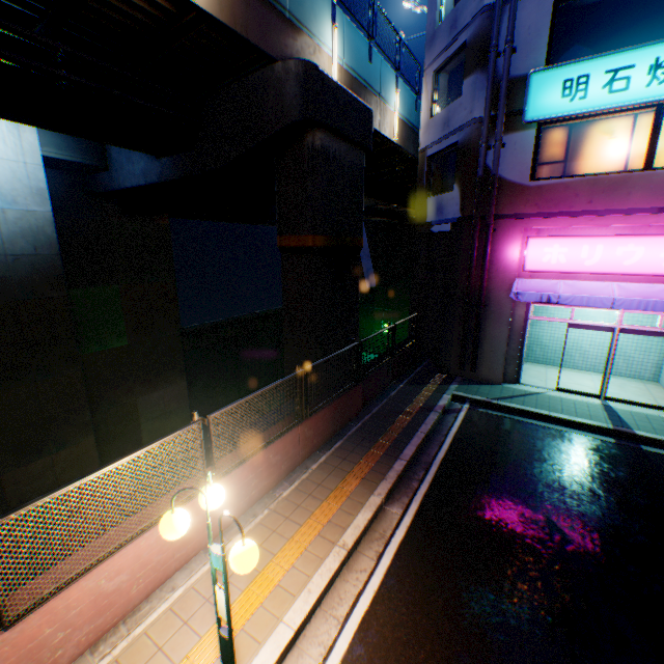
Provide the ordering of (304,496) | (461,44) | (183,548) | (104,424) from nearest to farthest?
1. (183,548)
2. (304,496)
3. (461,44)
4. (104,424)

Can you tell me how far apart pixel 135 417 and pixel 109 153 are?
12629mm

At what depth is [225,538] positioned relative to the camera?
5.55 metres

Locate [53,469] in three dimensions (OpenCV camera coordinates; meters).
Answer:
(-10.90, 5.38, 12.99)

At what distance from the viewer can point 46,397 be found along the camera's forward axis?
12500mm

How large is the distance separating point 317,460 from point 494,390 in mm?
7086

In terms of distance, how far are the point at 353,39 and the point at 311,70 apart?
428cm

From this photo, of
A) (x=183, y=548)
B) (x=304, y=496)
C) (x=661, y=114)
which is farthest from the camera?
(x=661, y=114)

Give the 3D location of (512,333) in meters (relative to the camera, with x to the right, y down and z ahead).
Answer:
(6.32, 0.05, 11.65)

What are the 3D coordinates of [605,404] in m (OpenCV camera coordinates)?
(8.61, 2.27, 10.46)

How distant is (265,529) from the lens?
576cm

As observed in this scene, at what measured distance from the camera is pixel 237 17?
23.8ft

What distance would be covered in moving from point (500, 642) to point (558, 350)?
480 inches

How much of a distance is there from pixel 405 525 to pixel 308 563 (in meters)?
1.97

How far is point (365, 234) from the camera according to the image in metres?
43.0

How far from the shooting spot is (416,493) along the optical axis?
692 centimetres

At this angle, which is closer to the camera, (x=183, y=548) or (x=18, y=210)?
(x=183, y=548)

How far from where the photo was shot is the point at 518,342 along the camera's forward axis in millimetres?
11609

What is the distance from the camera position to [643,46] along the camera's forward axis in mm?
8367

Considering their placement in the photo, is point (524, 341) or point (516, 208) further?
point (524, 341)

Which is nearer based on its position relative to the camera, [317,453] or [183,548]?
[183,548]

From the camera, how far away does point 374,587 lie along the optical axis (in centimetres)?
499

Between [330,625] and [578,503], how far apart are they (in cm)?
543
